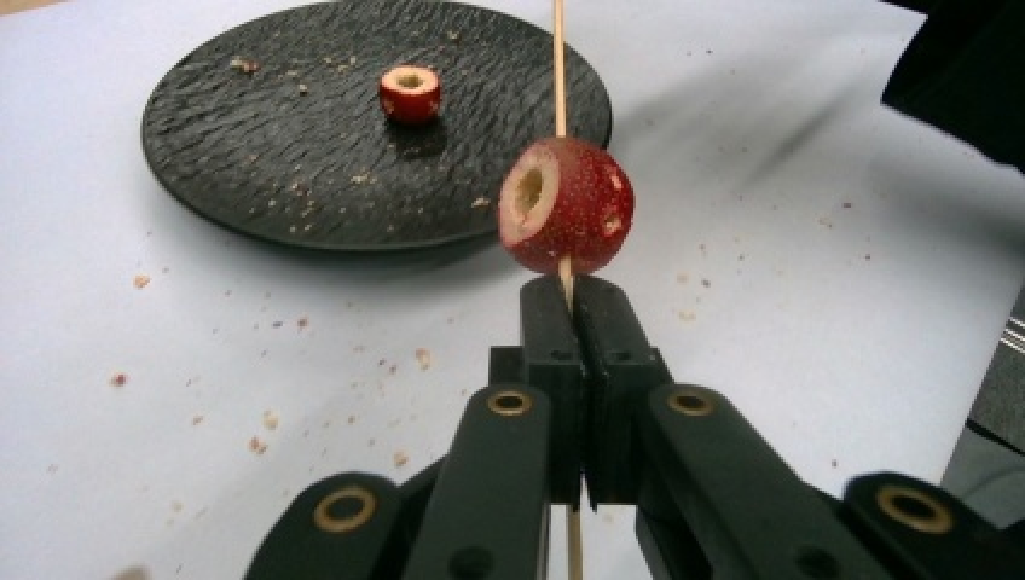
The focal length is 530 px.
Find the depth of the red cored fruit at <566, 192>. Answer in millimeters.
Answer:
88 millimeters, roughly.
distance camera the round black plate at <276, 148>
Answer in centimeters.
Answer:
Roughly 23.0 centimeters from the viewpoint.
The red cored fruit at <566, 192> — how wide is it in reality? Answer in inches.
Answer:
Maybe 1.0 inches.
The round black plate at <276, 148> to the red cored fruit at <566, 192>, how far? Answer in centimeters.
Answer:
I'd say 18.7 centimeters.
